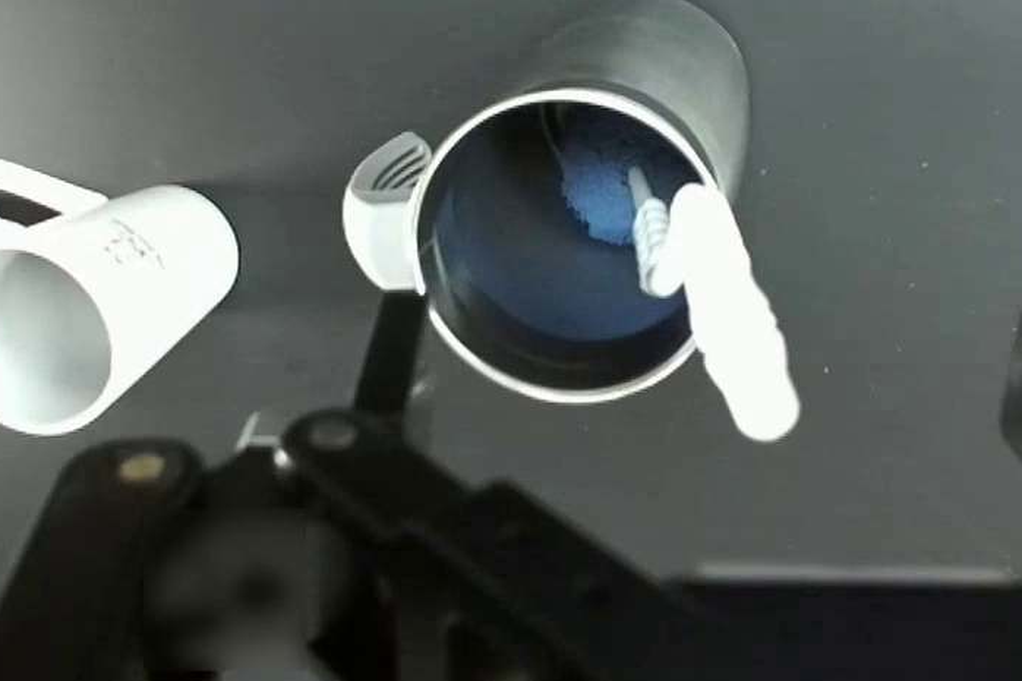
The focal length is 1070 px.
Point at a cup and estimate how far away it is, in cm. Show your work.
Pixel: (40, 344)
Opposite edges: (24, 232), (151, 366)
Size in the image = sqrt((151 - 24)**2 + (366 - 232)**2) = 185 px
Actual size ~ 7.8 cm
Distance from the camera = focal length * actual size / size in the image = 1070 * 7.8 / 185 = 45.1 cm
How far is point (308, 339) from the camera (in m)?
0.56
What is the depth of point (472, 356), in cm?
28.6
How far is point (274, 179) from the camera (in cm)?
53.9
